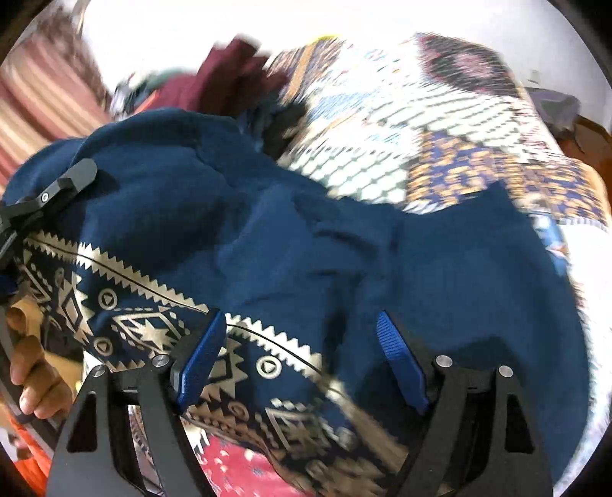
### How far from the camera would you say the spot at (482, 125) is (m)? Leave out the unit.
0.252

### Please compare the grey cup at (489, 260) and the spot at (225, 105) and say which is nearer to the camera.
No grey cup visible

### Where along the depth axis is the spot at (358, 134), counting from the camera (m)? Leave out the unit.
0.284

